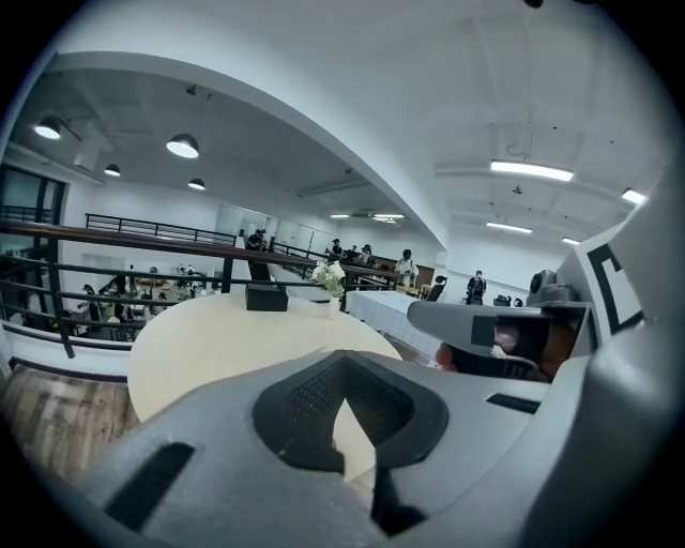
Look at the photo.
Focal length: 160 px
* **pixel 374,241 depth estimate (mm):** 6082
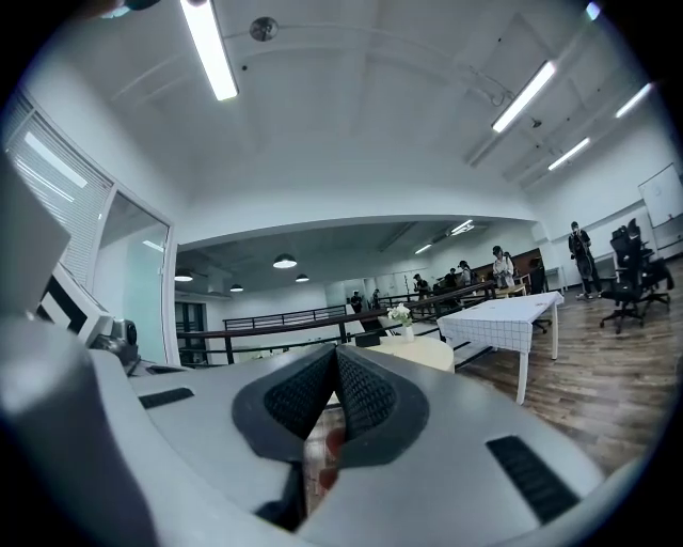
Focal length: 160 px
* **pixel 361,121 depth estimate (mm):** 1791
